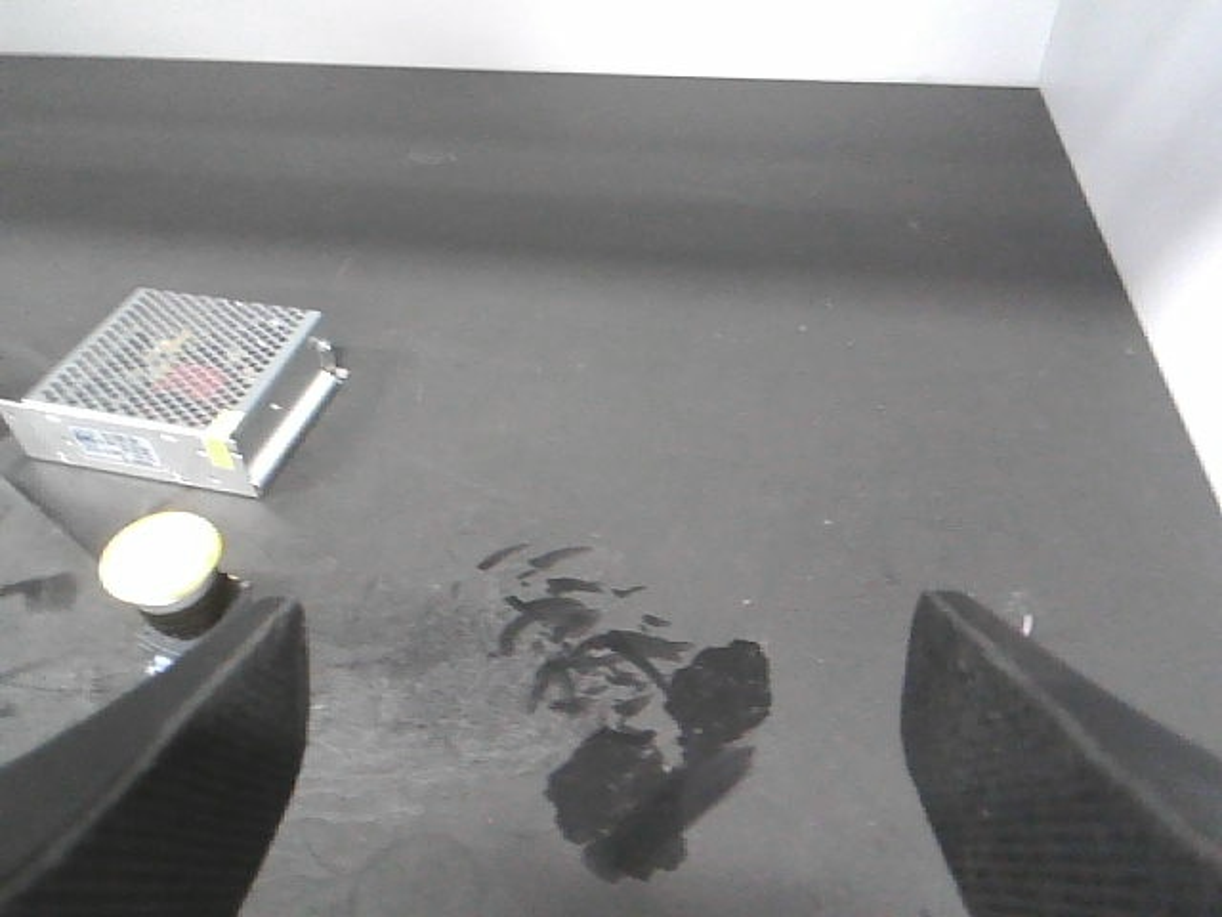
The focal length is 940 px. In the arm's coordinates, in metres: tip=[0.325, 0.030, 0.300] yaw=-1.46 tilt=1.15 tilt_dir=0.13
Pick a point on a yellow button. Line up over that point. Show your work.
Yellow button: pixel (159, 564)
Where the gripper would land: below the image
Offset right in the image ≈ -0.159 m
Offset up in the image ≈ 0.135 m
Image right, in the arm's axes = (cos(yaw), sin(yaw)) = (cos(-1.46), sin(-1.46)) = (0.111, -0.994)
Image up, in the arm's axes = (-sin(yaw), cos(yaw)) = (0.994, 0.111)
Move = offset right * image right + offset up * image up = -0.159 * (0.111, -0.994) + 0.135 * (0.994, 0.111) = (0.117, 0.173) m
New position = tip + move = (0.325, 0.030) + (0.117, 0.173) = (0.442, 0.203) m
Length of the move = sqrt(0.117^2 + 0.173^2) = 0.209 m
Lined up before moving (within 0.02 m)? 0.209 >= 0.02, so no
